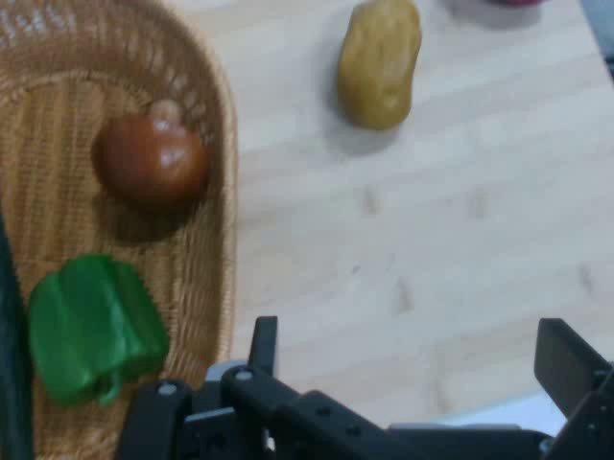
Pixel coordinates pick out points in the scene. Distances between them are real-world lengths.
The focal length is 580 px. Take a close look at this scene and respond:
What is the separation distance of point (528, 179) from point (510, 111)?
0.053 m

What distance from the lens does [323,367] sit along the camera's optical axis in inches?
15.59

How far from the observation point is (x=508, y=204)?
16.34 inches

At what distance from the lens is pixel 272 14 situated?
0.452m

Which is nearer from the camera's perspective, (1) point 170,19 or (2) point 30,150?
(1) point 170,19

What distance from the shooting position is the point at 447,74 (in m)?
0.438

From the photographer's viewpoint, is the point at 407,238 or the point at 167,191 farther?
the point at 407,238

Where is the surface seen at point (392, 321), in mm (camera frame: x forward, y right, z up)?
(401, 59, -64)

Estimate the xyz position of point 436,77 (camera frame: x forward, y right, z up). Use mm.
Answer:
(437, 96, 114)

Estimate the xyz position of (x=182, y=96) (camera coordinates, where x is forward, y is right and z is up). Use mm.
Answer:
(400, -86, 92)

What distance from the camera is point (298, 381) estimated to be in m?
0.394

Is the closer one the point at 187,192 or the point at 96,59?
the point at 187,192

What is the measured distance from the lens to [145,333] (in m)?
0.363

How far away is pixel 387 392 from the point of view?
0.392 metres

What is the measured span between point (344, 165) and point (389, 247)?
6.9 centimetres

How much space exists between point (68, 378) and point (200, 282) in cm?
9.8

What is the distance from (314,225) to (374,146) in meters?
0.075

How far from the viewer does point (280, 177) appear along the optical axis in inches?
16.67

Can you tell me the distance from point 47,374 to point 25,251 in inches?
4.16

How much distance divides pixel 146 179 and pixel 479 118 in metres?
0.242

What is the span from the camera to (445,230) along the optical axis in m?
0.412
